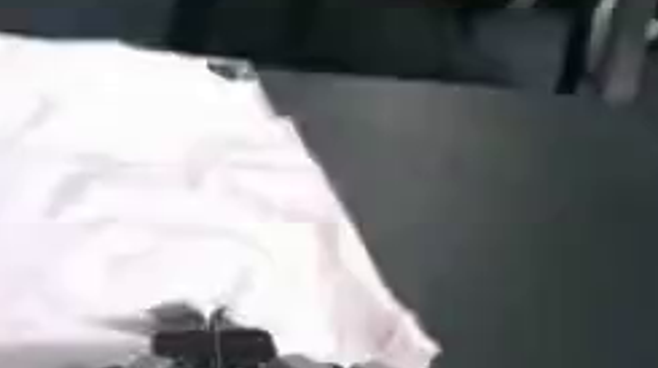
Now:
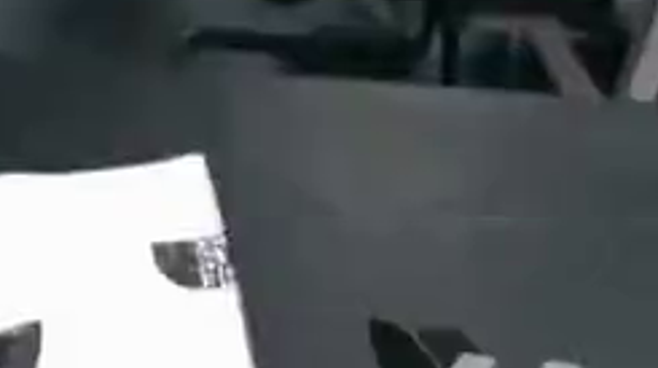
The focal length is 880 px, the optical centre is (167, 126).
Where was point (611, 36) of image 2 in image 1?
hidden
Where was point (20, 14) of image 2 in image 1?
hidden
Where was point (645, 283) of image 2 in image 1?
[484, 170]
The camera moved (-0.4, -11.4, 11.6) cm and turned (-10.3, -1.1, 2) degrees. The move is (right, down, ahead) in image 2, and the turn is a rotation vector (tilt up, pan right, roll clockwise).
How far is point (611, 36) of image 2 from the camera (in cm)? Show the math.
Match in image 1: hidden, so can't triangulate
Depth ~ 202.0 cm
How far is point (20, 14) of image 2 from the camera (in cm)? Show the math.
Match in image 1: hidden, so can't triangulate
Depth ~ 226.8 cm
